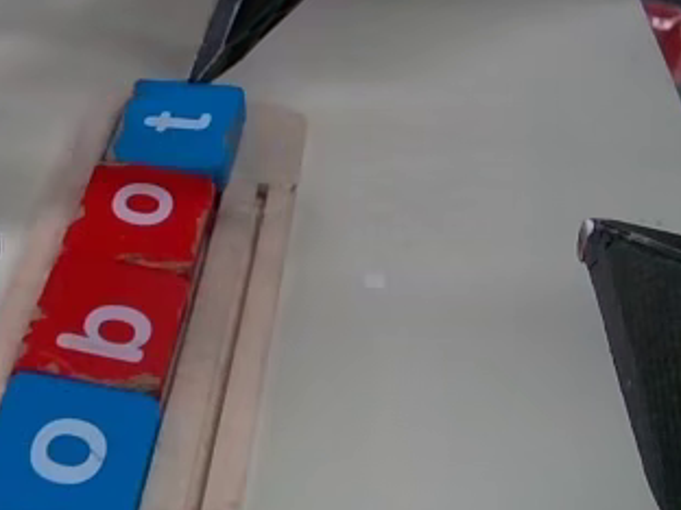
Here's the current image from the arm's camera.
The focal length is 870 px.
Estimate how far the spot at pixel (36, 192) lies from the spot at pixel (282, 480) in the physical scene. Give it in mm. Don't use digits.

Ninety-six millimetres.

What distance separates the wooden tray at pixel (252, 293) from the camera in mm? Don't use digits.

One hundred ninety-four millimetres.

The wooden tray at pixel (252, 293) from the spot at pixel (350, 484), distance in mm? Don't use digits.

Forty-seven millimetres.

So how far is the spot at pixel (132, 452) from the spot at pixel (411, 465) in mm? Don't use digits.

Fifty-five millimetres.

